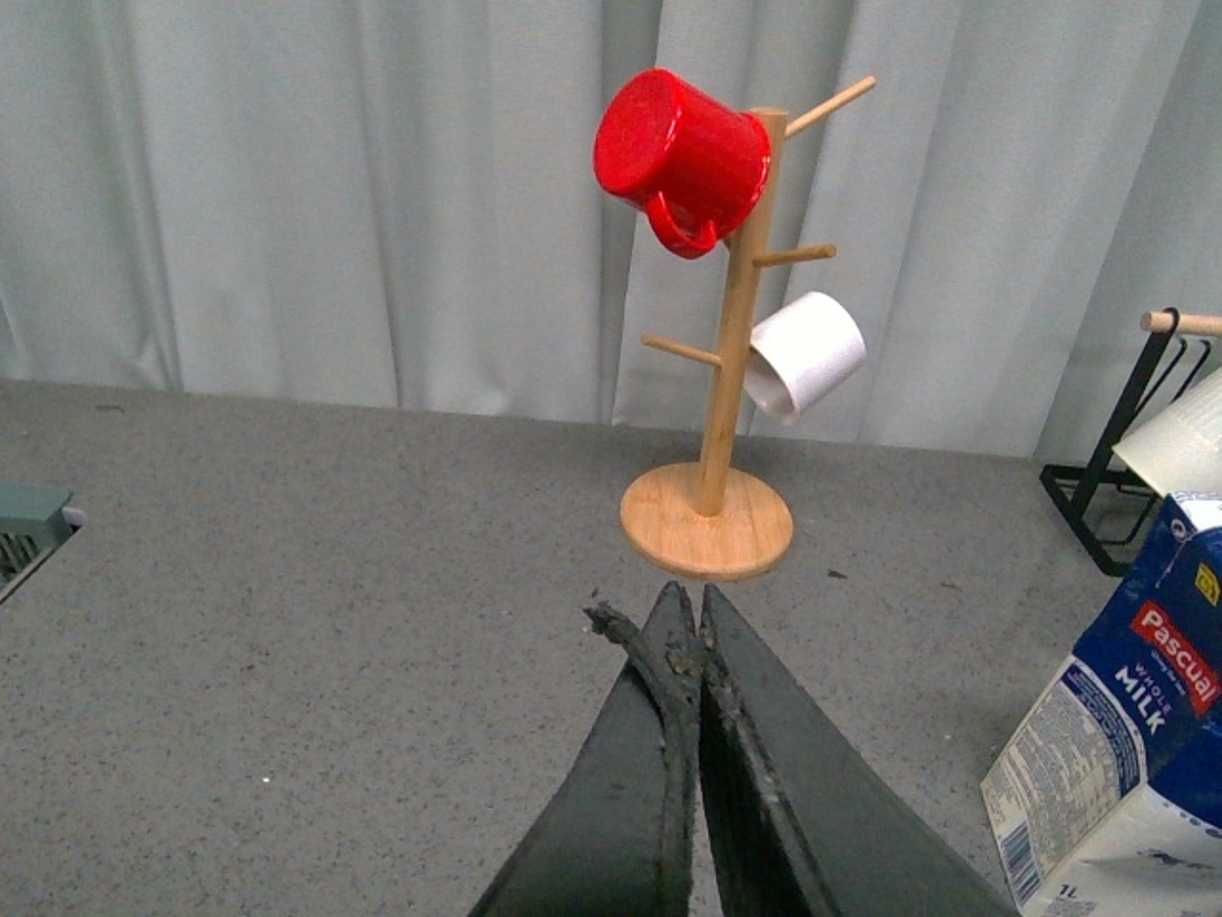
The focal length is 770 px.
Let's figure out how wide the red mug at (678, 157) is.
Something like 3.7 inches.

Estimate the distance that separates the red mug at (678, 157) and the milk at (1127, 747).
Estimated: 12.9 inches.

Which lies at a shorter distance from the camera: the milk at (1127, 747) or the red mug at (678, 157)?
The milk is closer.

